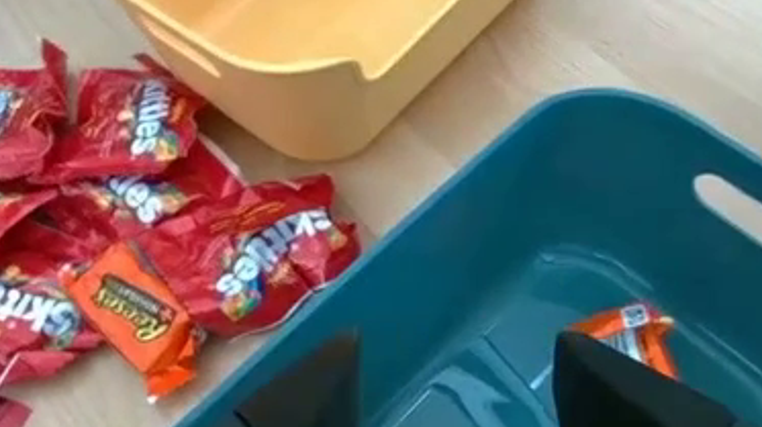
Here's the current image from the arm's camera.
Would telling the robot to swing its gripper rightward in the camera frame send it toward it or away from it, with respect to the reddish packet located at x=13, y=109?
Away from it.
Which side of the gripper, from the camera's view, would an incorrect description put the candy located at x=125, y=301 on, left or right?
Right.
